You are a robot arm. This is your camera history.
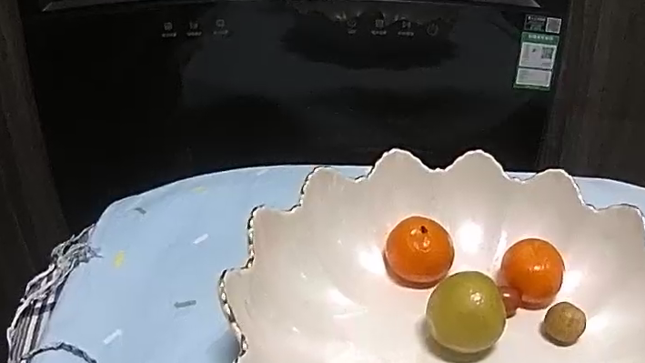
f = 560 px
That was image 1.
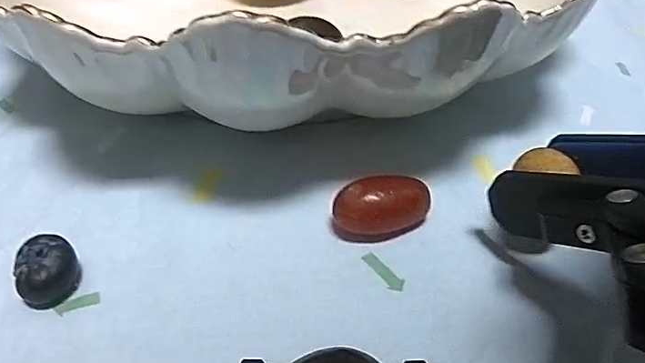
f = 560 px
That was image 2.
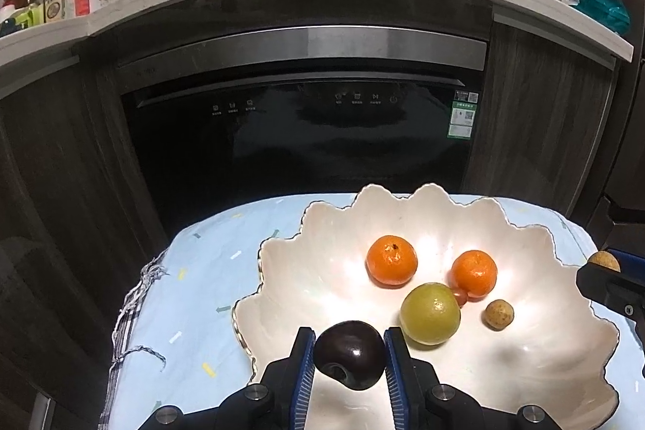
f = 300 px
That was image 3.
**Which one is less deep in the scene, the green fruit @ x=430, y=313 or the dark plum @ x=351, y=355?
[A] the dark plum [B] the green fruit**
[A] the dark plum

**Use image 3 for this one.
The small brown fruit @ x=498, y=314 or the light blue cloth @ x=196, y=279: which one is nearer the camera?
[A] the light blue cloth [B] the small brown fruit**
[B] the small brown fruit

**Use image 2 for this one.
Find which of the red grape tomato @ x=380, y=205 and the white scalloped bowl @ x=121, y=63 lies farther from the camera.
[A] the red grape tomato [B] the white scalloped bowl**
[A] the red grape tomato

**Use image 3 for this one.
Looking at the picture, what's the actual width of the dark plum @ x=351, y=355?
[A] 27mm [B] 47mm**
[A] 27mm

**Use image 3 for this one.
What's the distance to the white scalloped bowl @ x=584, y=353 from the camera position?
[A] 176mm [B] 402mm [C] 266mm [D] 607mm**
[A] 176mm

